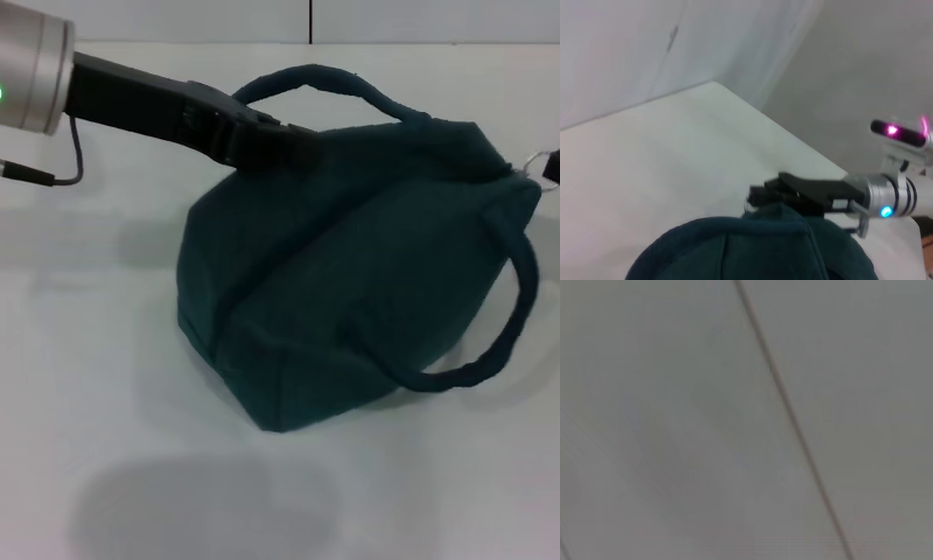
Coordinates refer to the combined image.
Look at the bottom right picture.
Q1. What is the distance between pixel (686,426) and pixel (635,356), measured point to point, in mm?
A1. Roughly 72 mm in a straight line.

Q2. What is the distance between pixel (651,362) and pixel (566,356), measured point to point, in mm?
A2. Roughly 104 mm in a straight line.

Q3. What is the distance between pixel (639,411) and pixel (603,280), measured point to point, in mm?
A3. Roughly 116 mm in a straight line.

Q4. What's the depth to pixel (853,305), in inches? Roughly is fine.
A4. Roughly 16 in from the viewpoint.

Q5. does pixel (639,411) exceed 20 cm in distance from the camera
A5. Yes

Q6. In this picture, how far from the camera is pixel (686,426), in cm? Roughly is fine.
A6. Roughly 53 cm from the viewpoint.

